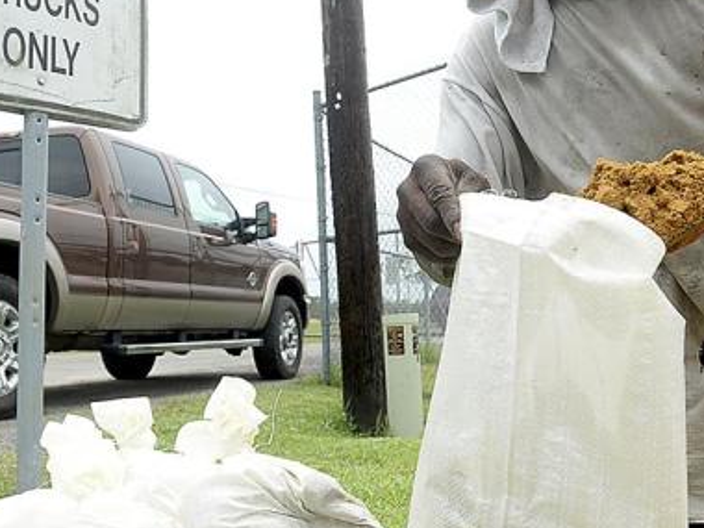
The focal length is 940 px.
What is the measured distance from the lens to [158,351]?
683 centimetres

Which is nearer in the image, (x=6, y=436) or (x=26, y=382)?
(x=26, y=382)

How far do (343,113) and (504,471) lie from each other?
14.0 feet

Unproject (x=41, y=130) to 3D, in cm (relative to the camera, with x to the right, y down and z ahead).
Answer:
(-83, -36, 250)

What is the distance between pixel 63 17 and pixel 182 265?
4616mm

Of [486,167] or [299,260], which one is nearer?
[486,167]

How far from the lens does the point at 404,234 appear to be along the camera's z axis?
1679 millimetres

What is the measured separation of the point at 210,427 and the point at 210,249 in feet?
18.1

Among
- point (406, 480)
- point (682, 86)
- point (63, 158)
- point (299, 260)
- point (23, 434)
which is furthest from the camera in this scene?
point (299, 260)

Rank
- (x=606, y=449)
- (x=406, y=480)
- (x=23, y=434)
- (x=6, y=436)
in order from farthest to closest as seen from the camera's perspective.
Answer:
1. (x=6, y=436)
2. (x=406, y=480)
3. (x=23, y=434)
4. (x=606, y=449)

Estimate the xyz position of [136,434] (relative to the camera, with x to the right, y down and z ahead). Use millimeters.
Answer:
(-490, 387, 2113)

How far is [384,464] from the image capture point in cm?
390

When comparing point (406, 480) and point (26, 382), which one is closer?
point (26, 382)

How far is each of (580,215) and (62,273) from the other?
16.8 ft

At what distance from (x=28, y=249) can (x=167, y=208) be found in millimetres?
4766

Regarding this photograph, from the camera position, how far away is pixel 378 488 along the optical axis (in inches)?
129

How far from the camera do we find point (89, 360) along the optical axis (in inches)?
590

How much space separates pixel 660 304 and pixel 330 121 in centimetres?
428

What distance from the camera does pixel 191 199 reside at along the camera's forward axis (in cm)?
761

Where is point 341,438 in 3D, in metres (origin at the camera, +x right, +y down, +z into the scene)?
(-0.06, 0.92, 4.96)

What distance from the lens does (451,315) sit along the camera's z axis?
1.12m

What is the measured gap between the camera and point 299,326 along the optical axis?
29.5ft

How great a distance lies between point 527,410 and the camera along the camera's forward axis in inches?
40.4
